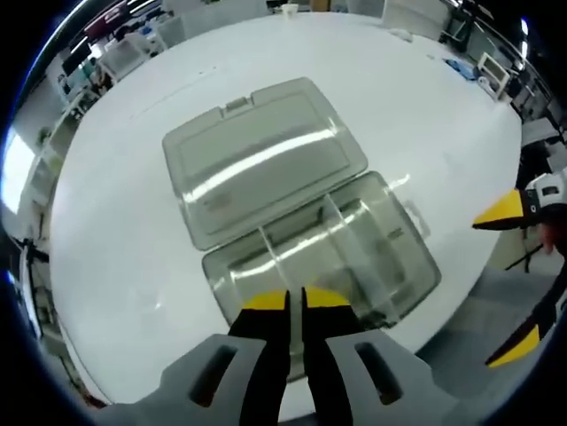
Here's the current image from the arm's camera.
(1) Can you tell if the point at column 417, row 174 is closer to the camera than the point at column 392, row 87?
Solution: Yes
(2) Estimate the camera's range to the point at column 322, row 254.
Solution: That's 6.8 in.
(3) Please tell me the depth of the point at column 239, row 102 as seen from the camera.
Solution: It's about 6.3 in away.
(4) Is the gap between the camera and the point at column 250, row 151 smaller than 3 in?
Solution: No
(5) Quick one: depth of the point at column 421, row 75?
Solution: The depth is 12.7 in.
